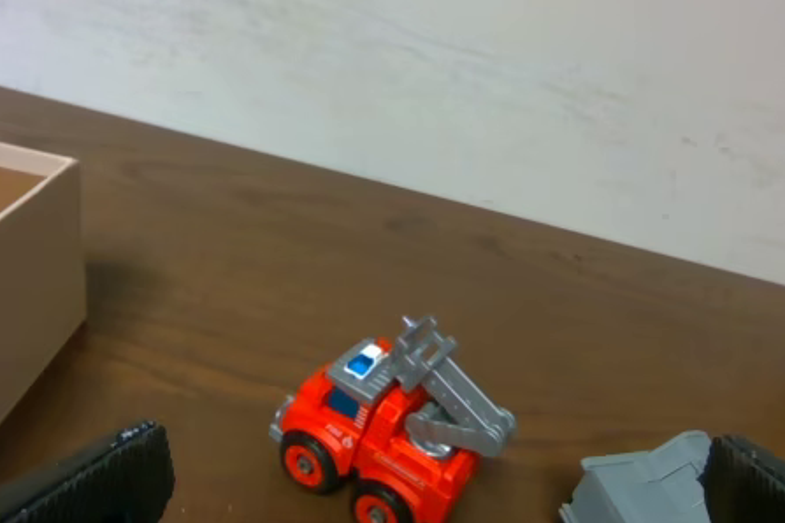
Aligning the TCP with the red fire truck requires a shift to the left.
